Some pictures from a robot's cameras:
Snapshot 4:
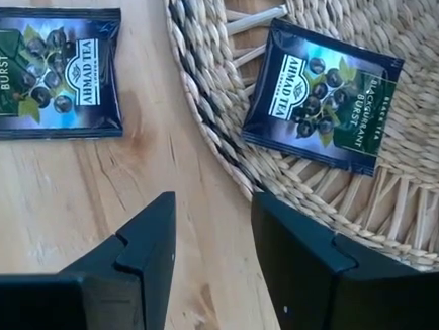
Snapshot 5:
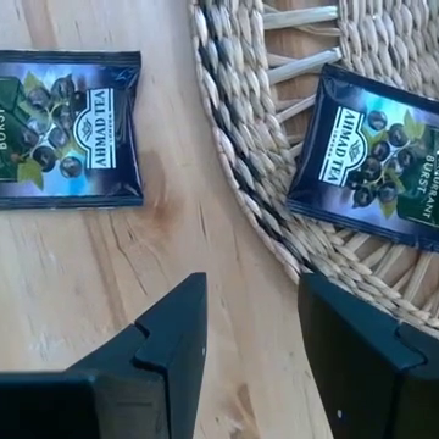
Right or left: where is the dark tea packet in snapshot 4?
right
